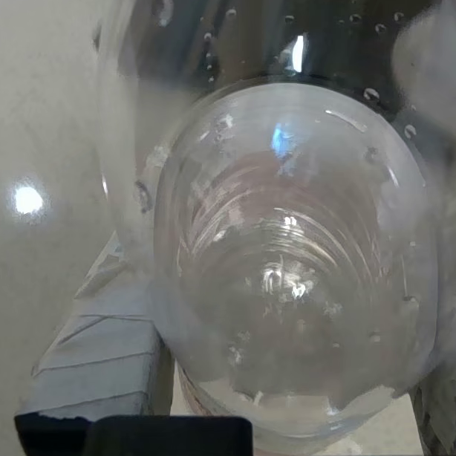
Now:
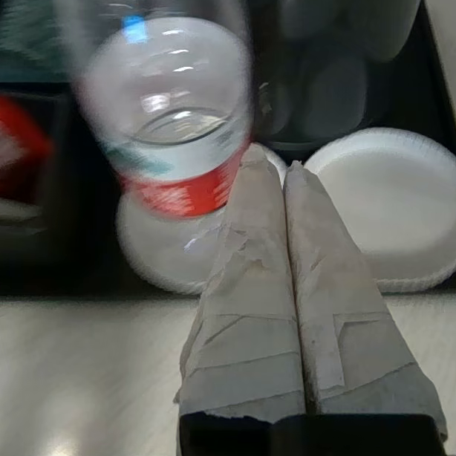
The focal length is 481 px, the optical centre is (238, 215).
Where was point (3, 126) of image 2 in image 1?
out of view
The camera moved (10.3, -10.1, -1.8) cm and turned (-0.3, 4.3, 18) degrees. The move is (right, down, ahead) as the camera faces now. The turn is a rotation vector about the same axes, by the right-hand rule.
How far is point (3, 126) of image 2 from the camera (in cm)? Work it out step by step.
Same point in image 1: out of view, so can't triangulate
Estimated depth ≈ 25.9 cm
